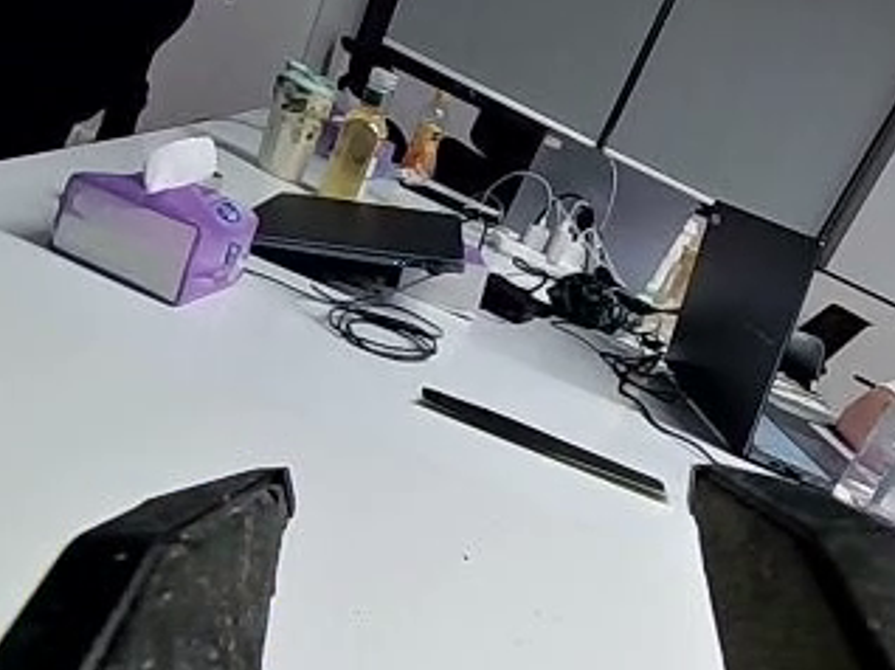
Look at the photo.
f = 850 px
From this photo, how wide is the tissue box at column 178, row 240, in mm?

Approximately 64 millimetres

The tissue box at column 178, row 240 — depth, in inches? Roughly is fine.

Approximately 22 inches

